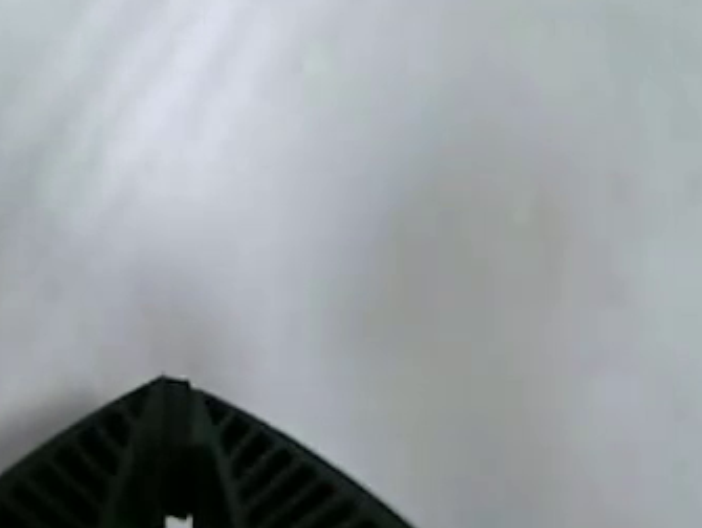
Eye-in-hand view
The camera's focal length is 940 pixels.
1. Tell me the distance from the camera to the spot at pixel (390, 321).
Measured from the camera, the spot at pixel (390, 321) is 0.144 m away.
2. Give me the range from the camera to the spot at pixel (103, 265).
Seen from the camera, the spot at pixel (103, 265) lies at a depth of 0.139 m.
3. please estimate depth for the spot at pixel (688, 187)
The spot at pixel (688, 187) sits 0.154 m from the camera.
